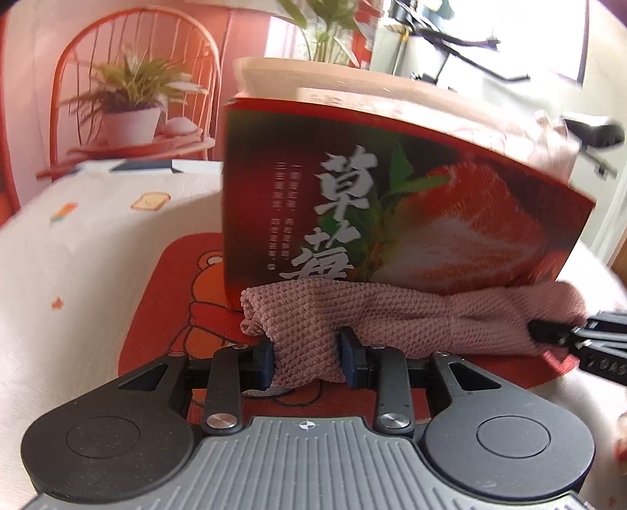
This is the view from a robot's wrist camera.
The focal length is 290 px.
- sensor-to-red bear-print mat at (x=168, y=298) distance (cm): 19.5
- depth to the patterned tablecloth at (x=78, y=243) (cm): 22.2
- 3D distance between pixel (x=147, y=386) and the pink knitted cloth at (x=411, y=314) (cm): 15.9
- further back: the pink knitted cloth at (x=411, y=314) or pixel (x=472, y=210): pink knitted cloth at (x=411, y=314)
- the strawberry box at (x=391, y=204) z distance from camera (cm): 15.1
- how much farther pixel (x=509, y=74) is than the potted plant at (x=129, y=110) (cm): 30.5
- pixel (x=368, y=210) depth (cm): 15.2
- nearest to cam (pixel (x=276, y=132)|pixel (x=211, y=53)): pixel (x=276, y=132)
